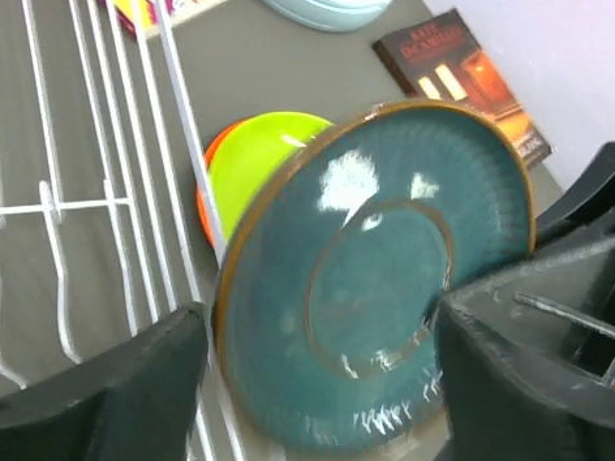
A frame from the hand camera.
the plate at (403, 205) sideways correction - right 3.1 cm
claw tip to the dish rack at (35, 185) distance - 24.8 cm
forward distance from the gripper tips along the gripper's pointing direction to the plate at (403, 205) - 5.4 cm
